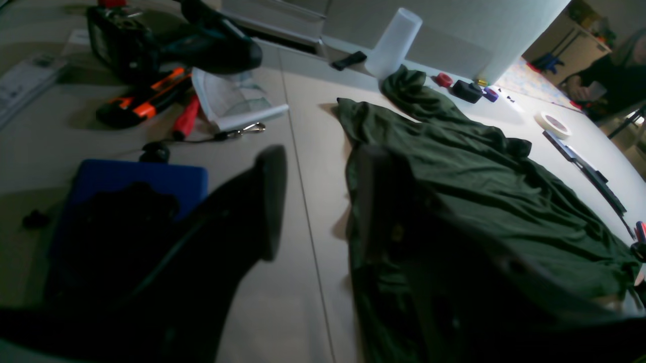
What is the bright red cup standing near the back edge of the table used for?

The cup is not red; it is whitish and translucent.

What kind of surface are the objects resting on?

They are resting on a pale, smooth tabletop with a seam running across it.

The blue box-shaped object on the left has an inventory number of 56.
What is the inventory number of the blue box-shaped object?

56

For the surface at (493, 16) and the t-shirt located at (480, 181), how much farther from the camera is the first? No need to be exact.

about 221mm

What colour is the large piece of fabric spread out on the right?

Dark green

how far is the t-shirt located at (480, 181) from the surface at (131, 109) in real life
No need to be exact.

about 554mm

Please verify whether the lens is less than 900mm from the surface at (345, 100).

yep

